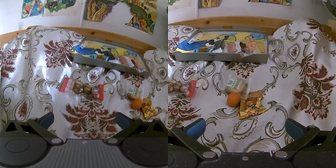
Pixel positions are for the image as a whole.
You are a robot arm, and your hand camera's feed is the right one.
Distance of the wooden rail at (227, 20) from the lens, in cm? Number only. 55.3
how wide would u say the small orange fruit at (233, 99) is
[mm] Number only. 33
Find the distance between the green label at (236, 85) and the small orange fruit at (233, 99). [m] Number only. 0.052
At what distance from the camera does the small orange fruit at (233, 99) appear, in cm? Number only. 29.9
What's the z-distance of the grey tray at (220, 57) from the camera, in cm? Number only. 39.1
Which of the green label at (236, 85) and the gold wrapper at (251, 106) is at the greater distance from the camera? green label
